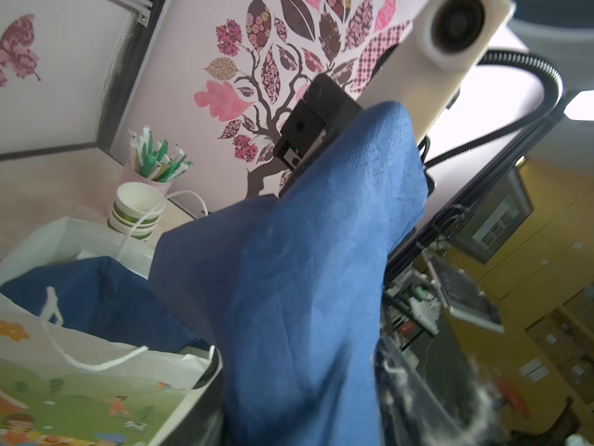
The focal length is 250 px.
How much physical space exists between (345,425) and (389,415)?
16mm

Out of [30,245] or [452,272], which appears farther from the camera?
[452,272]

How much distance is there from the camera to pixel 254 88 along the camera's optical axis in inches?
29.05

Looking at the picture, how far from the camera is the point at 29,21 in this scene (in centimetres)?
54.0

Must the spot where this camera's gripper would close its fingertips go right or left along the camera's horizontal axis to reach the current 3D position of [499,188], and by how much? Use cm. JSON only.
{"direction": "right", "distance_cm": 49.5}

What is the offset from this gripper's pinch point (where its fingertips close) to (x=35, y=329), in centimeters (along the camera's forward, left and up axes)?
(13.8, 23.0, -3.8)

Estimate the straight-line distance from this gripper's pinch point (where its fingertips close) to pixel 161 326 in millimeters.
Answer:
289

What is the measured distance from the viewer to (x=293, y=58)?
27.13 inches

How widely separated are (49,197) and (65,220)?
1.402 feet

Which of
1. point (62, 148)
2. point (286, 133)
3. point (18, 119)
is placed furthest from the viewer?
point (62, 148)

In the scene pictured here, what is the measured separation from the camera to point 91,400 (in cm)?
29.6

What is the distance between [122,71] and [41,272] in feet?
2.378

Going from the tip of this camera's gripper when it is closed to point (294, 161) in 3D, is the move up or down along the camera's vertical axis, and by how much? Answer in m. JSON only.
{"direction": "up", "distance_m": 0.089}

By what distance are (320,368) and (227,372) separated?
0.026m

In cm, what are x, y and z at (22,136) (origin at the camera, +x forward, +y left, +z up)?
(66.7, 68.7, 20.4)

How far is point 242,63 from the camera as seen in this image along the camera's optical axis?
72.1 cm

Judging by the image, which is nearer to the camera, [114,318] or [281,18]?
[114,318]

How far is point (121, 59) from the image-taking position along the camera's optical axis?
2.479 feet

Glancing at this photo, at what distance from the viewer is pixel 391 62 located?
0.130 m

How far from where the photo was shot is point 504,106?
62.3cm

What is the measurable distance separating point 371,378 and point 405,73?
13.5 cm

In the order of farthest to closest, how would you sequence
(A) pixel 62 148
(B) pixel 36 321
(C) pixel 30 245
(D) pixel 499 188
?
(A) pixel 62 148 → (D) pixel 499 188 → (C) pixel 30 245 → (B) pixel 36 321

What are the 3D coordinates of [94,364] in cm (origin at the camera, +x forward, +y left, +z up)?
(26.1, 19.5, -12.7)

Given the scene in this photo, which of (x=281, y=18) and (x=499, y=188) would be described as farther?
(x=281, y=18)

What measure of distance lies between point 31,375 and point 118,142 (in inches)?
32.04

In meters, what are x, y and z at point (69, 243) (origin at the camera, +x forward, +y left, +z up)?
(0.326, 0.276, -0.023)

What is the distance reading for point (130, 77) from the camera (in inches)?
30.74
